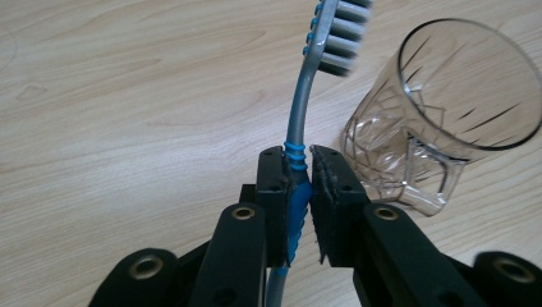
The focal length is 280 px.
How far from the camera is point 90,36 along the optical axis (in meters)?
0.24

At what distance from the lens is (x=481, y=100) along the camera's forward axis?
0.561 feet

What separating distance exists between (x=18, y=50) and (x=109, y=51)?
0.234 ft

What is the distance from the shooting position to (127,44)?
24.3 cm

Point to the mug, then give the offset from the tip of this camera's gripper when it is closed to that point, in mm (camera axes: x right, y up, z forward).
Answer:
[441, 109], offset (115, 40, 88)

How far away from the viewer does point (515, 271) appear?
2.14 inches

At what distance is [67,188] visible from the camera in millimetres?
198

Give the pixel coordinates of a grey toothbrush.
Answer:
(298, 111)

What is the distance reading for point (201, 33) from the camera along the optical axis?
254 mm

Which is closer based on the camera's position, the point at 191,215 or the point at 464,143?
the point at 464,143

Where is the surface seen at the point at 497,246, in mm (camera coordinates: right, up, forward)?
(177, -72, 214)

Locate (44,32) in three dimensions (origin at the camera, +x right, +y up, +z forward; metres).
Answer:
(-0.197, 0.105, 0.239)

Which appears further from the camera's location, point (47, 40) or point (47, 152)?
point (47, 40)

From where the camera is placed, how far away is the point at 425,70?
0.19 meters

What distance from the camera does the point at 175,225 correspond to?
7.76 inches

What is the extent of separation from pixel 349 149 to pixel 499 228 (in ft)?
0.46

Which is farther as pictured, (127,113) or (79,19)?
(79,19)

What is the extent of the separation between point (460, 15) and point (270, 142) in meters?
0.26

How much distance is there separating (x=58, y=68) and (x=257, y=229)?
25.5 cm
